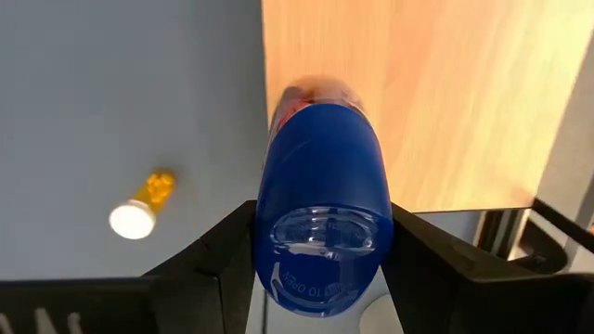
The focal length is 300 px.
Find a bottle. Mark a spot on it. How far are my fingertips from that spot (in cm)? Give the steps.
Where the fingertips would meet: pixel (325, 216), depth ~ 10.9 cm
Bottle: pixel (325, 228), depth ~ 7.7 cm
Ahead = object depth - fingertip depth = 7.7 - 10.9 = -3.2 cm
Right of the fingertips ~ -0.3 cm
Down from the fingertips ~ -0.2 cm
Total distance = sqrt(ahead**2 + right**2 + down**2) = sqrt((-3.2)**2 + (-0.3)**2 + (-0.2)**2) = 3.2 cm
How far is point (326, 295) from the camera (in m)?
0.09
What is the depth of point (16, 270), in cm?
27.7
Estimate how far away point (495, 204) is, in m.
0.23
